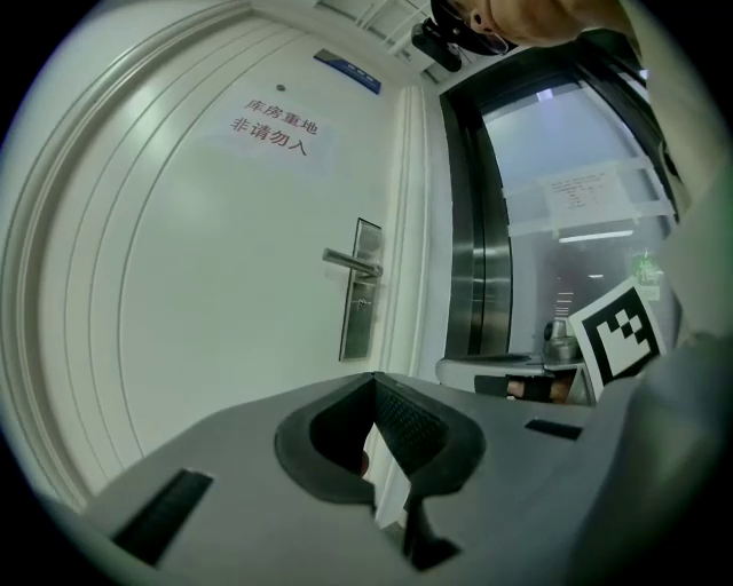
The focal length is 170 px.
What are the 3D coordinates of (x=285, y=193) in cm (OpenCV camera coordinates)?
(-16.7, -19.8, 30.6)

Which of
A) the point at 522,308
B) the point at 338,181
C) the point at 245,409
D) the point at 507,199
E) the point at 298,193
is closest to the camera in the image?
the point at 245,409

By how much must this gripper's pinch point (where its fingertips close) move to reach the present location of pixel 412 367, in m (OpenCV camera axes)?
(0.106, 0.141, 0.297)

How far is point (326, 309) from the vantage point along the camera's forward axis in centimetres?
35.0

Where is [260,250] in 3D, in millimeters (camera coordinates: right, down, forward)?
(-195, -75, 281)

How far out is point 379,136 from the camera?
0.454 m

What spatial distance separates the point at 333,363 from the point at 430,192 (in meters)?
0.562

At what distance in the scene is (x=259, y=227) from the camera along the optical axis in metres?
0.280

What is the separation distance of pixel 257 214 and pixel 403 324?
39.4cm

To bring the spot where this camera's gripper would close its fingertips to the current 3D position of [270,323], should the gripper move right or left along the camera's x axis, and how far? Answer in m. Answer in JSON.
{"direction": "left", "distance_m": 0.184}

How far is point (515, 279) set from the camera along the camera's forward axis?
0.501 metres

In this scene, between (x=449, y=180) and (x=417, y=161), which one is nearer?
(x=417, y=161)

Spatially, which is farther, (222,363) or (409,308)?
(409,308)

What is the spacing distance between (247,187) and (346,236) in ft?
0.754

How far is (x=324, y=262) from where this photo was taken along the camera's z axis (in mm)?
351

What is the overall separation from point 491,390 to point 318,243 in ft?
1.174

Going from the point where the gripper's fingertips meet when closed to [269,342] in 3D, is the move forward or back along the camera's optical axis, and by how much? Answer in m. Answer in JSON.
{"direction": "forward", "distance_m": 0.173}

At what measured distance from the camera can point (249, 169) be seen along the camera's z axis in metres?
0.261

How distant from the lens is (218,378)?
0.227 m

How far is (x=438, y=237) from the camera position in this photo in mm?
540

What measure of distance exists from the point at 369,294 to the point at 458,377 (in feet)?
0.935

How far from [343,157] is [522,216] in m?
0.689

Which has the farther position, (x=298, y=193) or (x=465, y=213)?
(x=465, y=213)

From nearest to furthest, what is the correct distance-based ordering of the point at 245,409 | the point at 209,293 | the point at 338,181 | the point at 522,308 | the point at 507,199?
1. the point at 245,409
2. the point at 209,293
3. the point at 338,181
4. the point at 522,308
5. the point at 507,199

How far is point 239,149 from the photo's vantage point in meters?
0.245

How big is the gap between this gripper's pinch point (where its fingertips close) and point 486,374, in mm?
87

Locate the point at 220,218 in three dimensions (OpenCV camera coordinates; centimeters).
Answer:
(-26.2, -13.1, 23.9)
